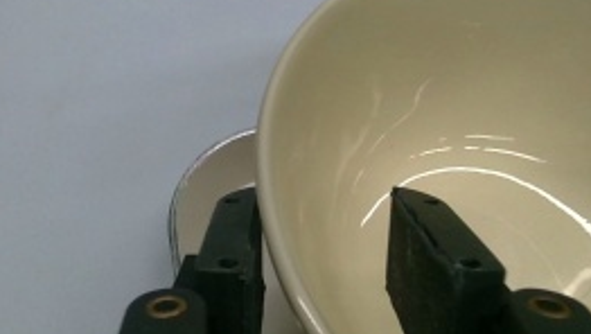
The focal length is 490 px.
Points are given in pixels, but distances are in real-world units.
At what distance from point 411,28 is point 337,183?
4.1 cm

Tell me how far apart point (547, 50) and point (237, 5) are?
12.1cm

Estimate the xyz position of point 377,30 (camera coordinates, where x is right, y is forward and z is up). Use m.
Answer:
(0.019, 0.116, 0.031)

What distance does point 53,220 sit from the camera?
0.148 meters

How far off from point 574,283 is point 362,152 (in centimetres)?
6.7

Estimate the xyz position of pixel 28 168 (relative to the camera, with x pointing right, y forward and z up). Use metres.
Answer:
(-0.088, 0.158, 0.000)

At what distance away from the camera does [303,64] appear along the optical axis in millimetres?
99

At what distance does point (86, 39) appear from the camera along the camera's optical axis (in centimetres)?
19.1

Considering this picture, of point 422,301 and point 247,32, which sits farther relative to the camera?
point 247,32

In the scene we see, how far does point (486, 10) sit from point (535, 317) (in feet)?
0.282

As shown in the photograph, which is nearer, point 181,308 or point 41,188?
point 181,308

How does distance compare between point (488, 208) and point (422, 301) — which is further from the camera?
point (488, 208)

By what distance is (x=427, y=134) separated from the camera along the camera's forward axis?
140mm

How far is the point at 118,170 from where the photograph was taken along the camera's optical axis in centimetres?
15.9

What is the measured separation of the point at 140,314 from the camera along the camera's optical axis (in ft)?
0.204

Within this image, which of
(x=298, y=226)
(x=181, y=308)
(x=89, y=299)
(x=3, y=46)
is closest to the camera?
(x=181, y=308)

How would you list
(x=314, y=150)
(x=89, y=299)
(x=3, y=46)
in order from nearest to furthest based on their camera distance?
(x=314, y=150) → (x=89, y=299) → (x=3, y=46)

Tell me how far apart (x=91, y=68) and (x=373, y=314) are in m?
0.135

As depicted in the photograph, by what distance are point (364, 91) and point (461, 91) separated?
3.2cm

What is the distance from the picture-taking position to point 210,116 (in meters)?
0.173

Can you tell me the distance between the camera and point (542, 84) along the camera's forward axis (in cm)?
13.5

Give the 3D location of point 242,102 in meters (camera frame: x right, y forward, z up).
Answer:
(-0.019, 0.177, 0.023)

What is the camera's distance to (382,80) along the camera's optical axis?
0.409 feet
